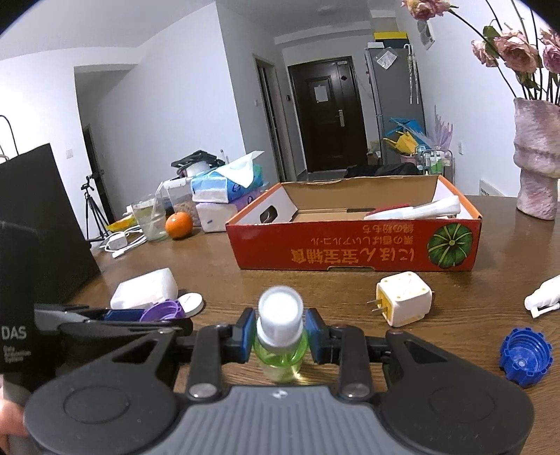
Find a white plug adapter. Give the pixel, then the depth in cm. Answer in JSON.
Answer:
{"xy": [403, 303], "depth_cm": 20.8}

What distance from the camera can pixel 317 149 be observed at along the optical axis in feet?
14.823

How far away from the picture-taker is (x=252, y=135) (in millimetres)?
2862

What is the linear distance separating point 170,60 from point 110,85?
1272 millimetres

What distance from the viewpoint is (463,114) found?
3.891 ft

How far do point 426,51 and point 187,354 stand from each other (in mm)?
2646

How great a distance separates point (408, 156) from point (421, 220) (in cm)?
241.5

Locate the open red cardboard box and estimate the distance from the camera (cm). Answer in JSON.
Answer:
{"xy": [350, 252], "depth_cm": 30.5}

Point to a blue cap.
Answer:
(525,357)

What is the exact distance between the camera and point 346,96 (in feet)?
12.712

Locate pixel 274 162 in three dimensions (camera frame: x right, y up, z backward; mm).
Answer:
(-91, 1250, -3499)

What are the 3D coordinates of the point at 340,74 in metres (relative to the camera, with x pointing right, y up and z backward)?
(1.036, 3.113, -3.698)

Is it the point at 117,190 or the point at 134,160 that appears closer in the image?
the point at 134,160

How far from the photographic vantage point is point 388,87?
7.438 feet

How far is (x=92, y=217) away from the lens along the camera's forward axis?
2.128 m

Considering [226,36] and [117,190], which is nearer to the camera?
[226,36]

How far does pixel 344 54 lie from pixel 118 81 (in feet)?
12.098

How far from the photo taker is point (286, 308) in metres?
0.112

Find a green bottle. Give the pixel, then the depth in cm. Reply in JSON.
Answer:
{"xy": [280, 350], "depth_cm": 11.7}

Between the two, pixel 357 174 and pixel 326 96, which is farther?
pixel 326 96

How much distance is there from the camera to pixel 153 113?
2.730 metres
